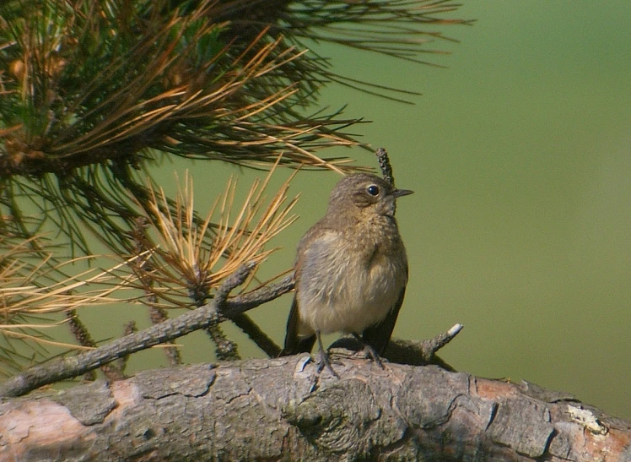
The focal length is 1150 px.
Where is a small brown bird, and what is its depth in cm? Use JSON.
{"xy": [350, 269], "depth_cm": 56.5}
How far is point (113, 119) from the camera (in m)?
0.47
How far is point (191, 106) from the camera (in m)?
0.48
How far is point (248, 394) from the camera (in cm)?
45.2
